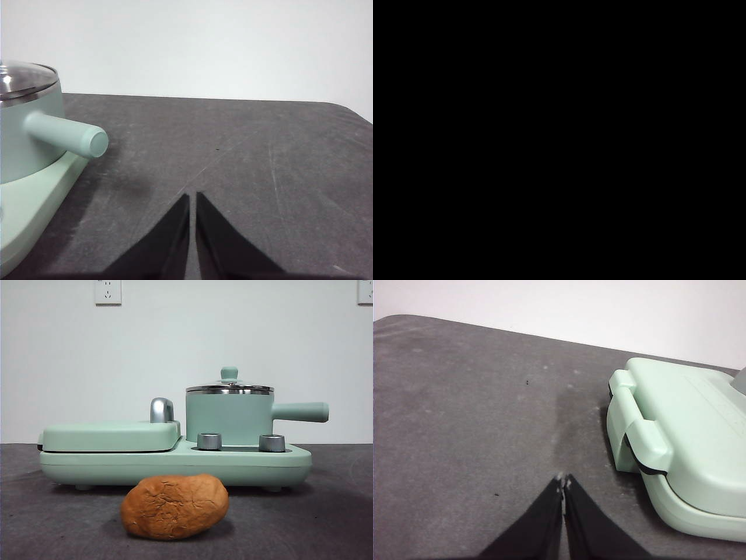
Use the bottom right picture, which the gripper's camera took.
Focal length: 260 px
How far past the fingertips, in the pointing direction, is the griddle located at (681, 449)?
around 0.088 m
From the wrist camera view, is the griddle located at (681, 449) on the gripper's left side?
no
